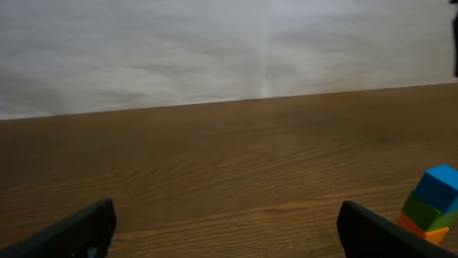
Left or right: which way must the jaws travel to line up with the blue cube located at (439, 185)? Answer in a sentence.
To reach the blue cube located at (439, 185), the hand has to go right.

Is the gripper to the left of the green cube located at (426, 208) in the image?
Yes.

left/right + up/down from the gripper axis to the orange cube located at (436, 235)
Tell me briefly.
Move 198 millimetres right and 115 millimetres down.

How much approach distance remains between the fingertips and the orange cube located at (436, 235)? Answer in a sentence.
Projected onto the approach axis, the distance from the fingertips to the orange cube located at (436, 235) comes to 95 millimetres.

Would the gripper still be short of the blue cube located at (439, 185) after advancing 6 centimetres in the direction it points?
Yes.

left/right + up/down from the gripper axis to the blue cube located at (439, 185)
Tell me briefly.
Move the gripper 186 millimetres right and 62 millimetres down.

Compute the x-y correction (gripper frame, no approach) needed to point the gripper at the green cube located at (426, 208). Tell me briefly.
Move 185 millimetres right and 90 millimetres down.

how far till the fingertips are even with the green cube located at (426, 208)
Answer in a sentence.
The forward distance from the fingertips along the approach axis to the green cube located at (426, 208) is 103 millimetres.

